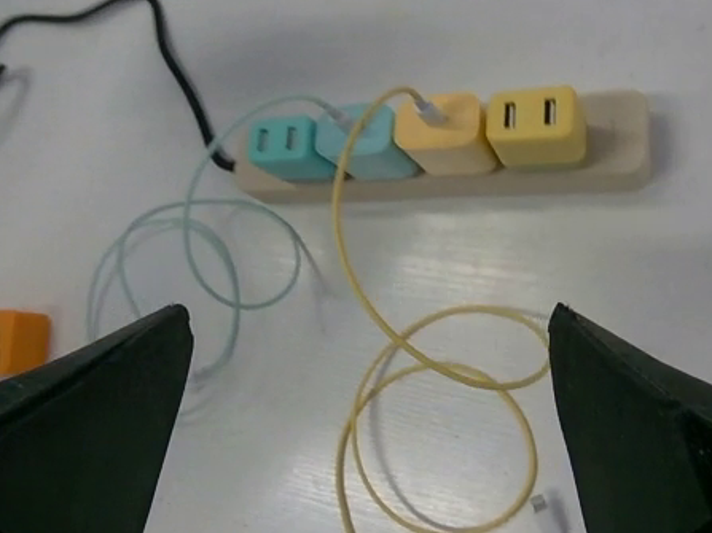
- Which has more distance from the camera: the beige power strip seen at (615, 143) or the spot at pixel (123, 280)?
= spot at pixel (123, 280)
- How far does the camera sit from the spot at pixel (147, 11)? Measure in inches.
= 21
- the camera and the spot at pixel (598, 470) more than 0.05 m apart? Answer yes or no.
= yes
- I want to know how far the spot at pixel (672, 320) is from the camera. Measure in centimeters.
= 30
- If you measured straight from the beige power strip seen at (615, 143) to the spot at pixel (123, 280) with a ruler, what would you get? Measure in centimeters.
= 36
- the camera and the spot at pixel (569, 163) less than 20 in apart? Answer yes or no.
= yes
